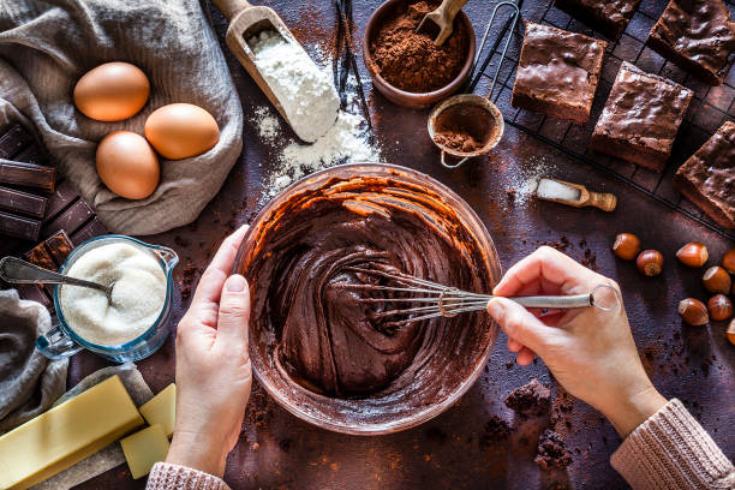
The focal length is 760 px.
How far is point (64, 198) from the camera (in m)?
0.612
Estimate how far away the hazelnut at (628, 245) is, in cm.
62.7
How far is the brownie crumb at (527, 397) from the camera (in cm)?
61.1
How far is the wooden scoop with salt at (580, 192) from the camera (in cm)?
63.3
